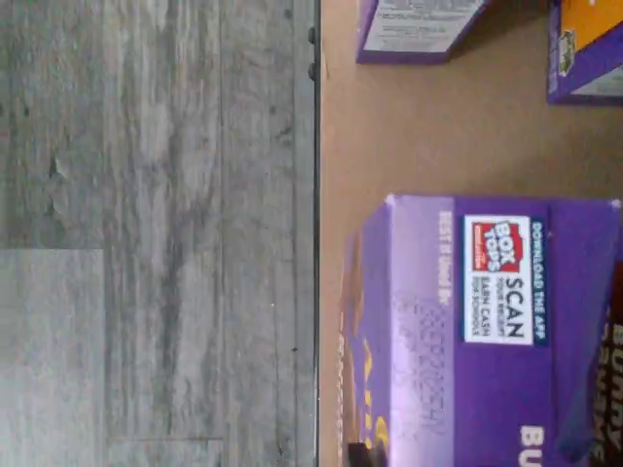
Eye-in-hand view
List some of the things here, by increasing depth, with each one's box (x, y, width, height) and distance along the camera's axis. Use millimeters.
1. purple snack box: [341, 195, 280, 272]; 118 mm
2. purple snack box: [356, 0, 135, 64]; 268 mm
3. purple snack box: [547, 0, 76, 105]; 276 mm

